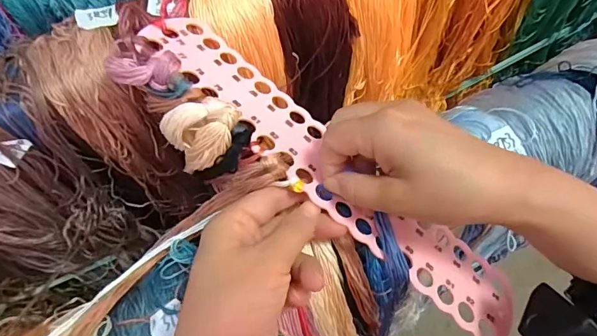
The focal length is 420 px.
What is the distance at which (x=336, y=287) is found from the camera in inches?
10.71

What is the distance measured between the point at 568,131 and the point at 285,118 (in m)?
0.203

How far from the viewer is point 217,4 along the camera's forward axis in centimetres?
29.2

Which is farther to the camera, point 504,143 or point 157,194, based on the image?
point 157,194

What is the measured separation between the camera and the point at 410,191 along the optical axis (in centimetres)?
20.9

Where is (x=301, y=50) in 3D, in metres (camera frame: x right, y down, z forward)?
(0.003, -0.096, 0.340)

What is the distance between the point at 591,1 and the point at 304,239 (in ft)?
1.602

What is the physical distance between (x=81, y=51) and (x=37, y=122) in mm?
56

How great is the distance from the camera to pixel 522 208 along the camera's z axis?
0.197m

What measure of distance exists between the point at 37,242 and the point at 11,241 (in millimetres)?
17

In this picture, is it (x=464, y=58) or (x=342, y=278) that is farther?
(x=464, y=58)

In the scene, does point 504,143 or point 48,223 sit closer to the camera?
point 504,143

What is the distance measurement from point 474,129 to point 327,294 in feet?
0.511

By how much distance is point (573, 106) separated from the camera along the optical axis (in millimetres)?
293

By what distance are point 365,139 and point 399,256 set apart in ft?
0.249

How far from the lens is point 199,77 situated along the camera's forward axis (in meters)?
0.268

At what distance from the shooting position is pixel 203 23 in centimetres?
29.6

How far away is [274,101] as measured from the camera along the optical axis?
0.932 feet

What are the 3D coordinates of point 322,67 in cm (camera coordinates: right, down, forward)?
(2.1, -8.6, 35.4)

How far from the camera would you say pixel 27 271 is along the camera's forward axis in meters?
0.410

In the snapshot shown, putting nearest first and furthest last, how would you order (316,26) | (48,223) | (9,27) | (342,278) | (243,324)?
(243,324), (342,278), (316,26), (48,223), (9,27)

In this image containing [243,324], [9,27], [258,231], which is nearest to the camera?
[243,324]

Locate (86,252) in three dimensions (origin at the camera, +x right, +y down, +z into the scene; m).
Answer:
(-0.176, 0.070, 0.368)
